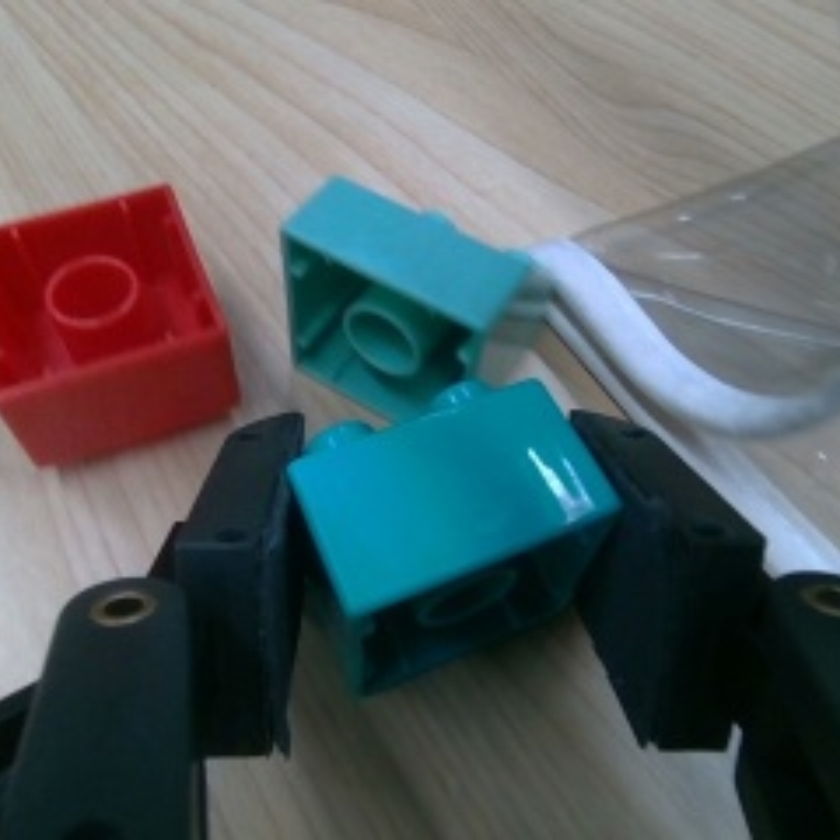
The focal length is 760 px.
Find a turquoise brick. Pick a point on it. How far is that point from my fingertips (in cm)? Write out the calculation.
Where the fingertips would meet: pixel (433, 465), depth ≈ 11.2 cm
Turquoise brick: pixel (460, 505), depth ≈ 7.4 cm
Ahead = object depth - fingertip depth = 7.4 - 11.2 = -3.8 cm
Right of the fingertips ≈ 0.0 cm
Down from the fingertips ≈ 0.2 cm
Straight-line distance = √(ahead² + right² + down²) = √((-3.8)² + 0.0² + 0.2²) = 3.8 cm
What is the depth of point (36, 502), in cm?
11.3
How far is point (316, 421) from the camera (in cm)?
12.2
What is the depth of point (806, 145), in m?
0.164
